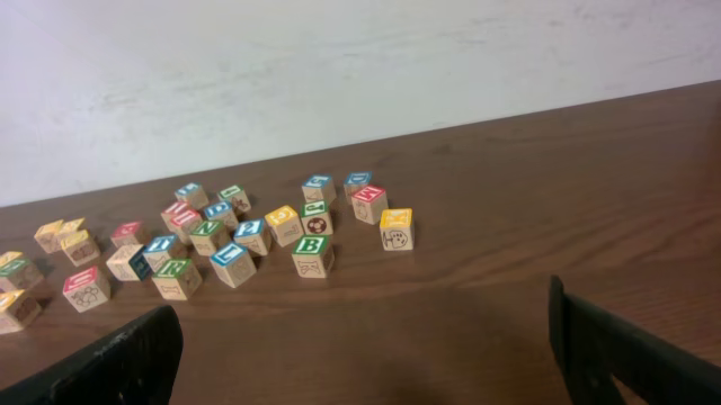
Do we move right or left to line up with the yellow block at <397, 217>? right
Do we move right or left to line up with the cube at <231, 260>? left
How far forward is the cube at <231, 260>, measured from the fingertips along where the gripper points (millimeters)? 230
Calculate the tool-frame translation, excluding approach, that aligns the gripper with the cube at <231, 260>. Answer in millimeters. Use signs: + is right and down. [-125, 132]
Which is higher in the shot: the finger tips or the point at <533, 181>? the point at <533, 181>
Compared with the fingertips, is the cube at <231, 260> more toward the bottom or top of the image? top
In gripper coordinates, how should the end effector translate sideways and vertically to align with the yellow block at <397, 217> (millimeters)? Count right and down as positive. [38, 97]
